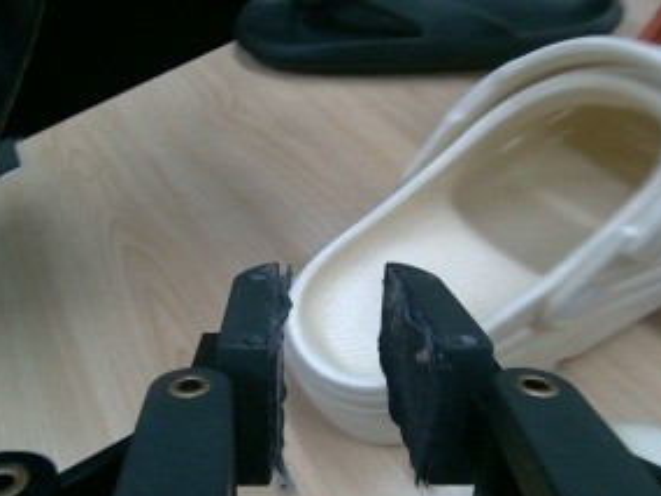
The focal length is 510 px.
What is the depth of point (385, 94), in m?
0.360
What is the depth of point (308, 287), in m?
0.210
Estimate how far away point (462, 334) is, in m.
0.077
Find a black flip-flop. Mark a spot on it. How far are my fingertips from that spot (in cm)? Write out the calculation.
Where the fingertips would meet: at (332, 308), depth: about 11.2 cm
Black flip-flop: at (306, 36), depth: about 39.0 cm
Forward = object depth - fingertip depth = 39.0 - 11.2 = 27.8 cm
Right of the fingertips: about 0.2 cm
Down from the fingertips: about -19.4 cm
Straight-line distance = sqrt(forward^2 + right^2 + down^2) = sqrt(27.8^2 + 0.2^2 + (-19.4)^2) = 33.9 cm
